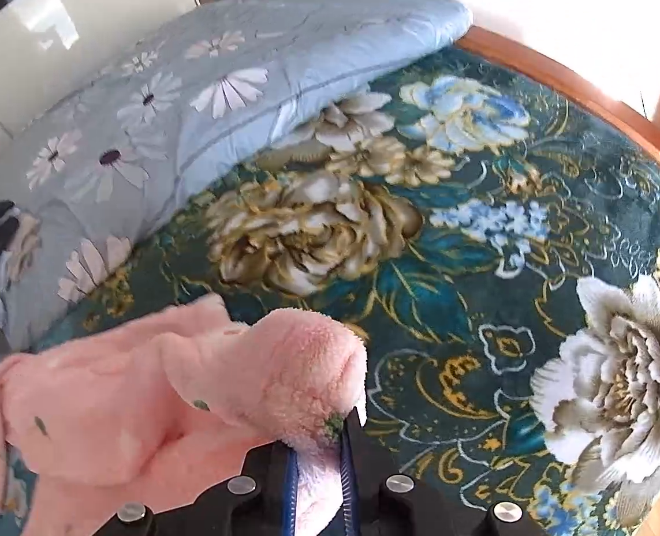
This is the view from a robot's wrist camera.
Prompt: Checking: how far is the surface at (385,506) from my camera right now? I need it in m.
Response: Around 0.067 m.

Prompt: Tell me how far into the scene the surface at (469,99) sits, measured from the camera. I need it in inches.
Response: About 17.6 in.

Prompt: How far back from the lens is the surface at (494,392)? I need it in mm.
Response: Depth: 250 mm.

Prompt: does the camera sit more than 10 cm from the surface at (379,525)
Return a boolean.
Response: false

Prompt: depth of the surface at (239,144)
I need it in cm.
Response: It's 42.8 cm away.

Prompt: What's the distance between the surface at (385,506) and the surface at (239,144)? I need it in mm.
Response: Estimated: 438 mm.

